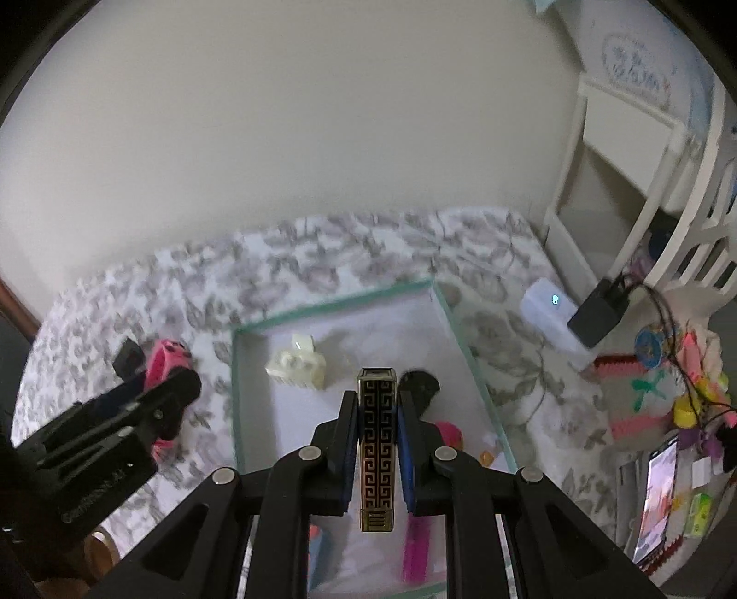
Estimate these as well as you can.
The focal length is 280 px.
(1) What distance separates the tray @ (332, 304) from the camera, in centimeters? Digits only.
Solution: 31.0
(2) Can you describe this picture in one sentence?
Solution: A black robot gripper holds an upright patterned item above a white surface with a green border, with several small objects on it and a floral cloth underneath.
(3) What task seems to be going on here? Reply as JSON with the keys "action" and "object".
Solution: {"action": "gripping and holding up", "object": "black and gold patterned rectangular item"}
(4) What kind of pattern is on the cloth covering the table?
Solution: A grey and white floral pattern
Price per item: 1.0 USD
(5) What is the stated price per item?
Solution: 1.0 USD
